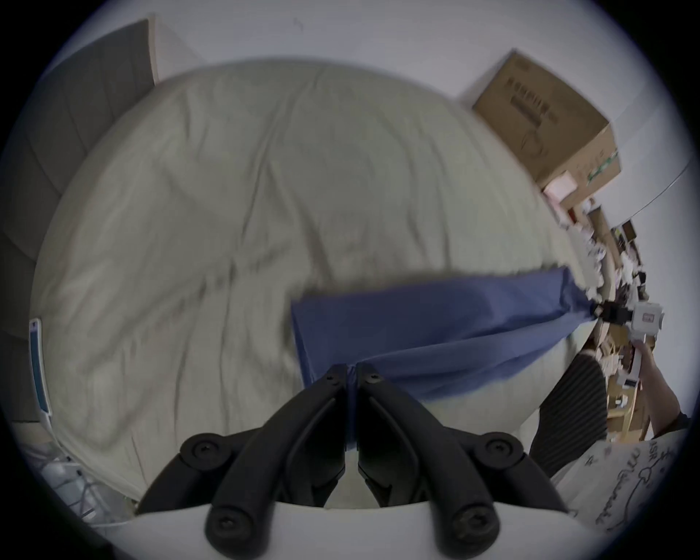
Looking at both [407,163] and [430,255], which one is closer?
[430,255]

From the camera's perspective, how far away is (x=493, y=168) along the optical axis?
16.49 inches

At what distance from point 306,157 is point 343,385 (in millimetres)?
272

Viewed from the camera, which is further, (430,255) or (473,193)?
(473,193)

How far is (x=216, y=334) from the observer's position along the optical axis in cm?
15.2

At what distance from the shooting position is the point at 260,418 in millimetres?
137

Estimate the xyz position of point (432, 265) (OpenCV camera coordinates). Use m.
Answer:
(0.097, -0.018, 0.234)

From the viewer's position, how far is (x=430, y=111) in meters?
0.451

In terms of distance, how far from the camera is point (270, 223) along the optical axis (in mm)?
200

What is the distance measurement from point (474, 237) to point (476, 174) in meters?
0.209

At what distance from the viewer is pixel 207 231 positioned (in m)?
0.179

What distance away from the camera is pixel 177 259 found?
161 mm

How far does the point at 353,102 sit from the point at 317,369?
502 mm

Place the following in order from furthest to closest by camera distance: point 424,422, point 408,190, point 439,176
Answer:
1. point 439,176
2. point 408,190
3. point 424,422

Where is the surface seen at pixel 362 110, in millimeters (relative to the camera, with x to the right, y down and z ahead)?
(26, -357, 338)

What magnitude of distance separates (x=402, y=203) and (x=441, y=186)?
0.105 m

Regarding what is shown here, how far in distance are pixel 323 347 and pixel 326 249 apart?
0.315 feet

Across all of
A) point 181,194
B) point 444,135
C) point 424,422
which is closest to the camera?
point 424,422

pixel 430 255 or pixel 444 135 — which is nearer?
pixel 430 255

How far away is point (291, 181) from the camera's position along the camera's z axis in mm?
224

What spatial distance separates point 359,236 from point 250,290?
124mm

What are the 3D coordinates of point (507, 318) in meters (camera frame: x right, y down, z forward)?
(0.195, 0.046, 0.207)

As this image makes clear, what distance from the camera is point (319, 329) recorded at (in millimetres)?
171
